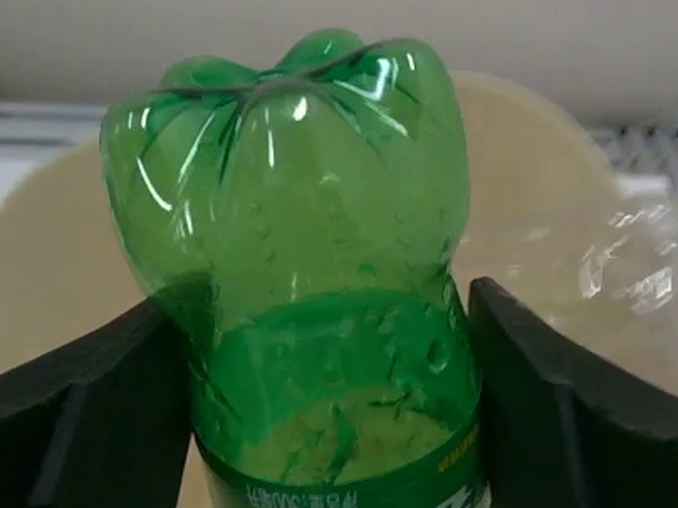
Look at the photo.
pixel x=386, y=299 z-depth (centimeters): 11
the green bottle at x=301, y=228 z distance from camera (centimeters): 11
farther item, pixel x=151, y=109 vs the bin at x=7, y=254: bin at x=7, y=254
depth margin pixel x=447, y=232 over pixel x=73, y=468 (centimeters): 4
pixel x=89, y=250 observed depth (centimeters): 23
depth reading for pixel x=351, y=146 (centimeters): 11
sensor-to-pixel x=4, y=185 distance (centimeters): 51
